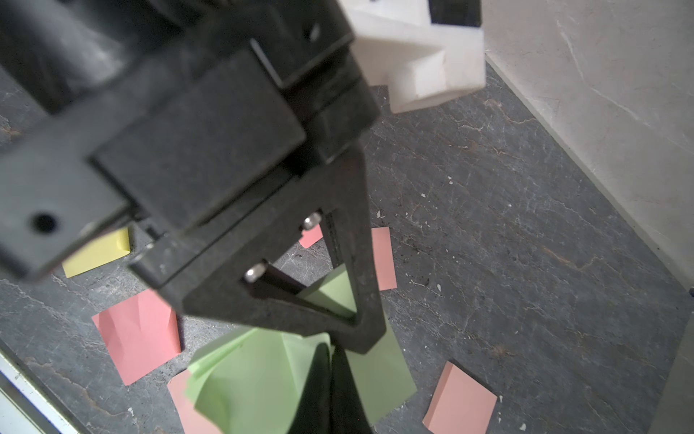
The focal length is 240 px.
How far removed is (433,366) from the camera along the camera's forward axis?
0.32 metres

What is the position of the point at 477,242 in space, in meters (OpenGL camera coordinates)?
(0.214, -0.035, -0.363)

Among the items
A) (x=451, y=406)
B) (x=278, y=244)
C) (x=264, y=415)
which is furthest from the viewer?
(x=451, y=406)

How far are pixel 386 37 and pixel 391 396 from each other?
13.9 centimetres

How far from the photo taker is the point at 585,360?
0.37 m

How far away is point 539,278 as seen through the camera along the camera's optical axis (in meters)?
0.38

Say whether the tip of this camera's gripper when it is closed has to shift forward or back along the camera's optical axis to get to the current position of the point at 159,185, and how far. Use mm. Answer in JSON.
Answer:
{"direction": "back", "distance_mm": 57}

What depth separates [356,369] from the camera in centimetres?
10.7

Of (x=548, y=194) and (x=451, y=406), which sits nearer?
(x=451, y=406)

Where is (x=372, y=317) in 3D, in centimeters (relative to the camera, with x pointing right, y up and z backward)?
(1.6, -3.8, -9.8)

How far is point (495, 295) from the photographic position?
0.36 meters

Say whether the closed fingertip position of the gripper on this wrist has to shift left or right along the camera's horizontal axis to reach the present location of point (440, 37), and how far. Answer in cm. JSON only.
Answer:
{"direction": "right", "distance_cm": 3.6}

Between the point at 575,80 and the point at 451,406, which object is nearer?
the point at 451,406

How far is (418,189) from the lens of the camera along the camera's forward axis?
356 mm

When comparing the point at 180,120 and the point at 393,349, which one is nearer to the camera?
the point at 180,120

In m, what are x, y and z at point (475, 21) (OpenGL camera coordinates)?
(0.052, 0.068, -0.090)

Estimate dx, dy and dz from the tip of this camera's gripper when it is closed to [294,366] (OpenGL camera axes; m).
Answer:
(-0.017, -0.005, -0.002)

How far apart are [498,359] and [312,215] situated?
406mm

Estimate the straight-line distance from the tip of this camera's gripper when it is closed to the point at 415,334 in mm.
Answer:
267

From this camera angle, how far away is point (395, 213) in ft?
1.12

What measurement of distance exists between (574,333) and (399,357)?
44.1 cm

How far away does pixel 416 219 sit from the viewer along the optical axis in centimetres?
34.8

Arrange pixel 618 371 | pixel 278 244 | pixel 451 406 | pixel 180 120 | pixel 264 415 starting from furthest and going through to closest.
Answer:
pixel 618 371 → pixel 451 406 → pixel 264 415 → pixel 278 244 → pixel 180 120

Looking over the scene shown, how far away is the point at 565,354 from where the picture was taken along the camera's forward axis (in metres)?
0.36

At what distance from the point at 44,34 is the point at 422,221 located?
356 mm

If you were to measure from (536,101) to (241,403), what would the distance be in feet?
1.91

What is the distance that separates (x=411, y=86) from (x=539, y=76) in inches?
19.26
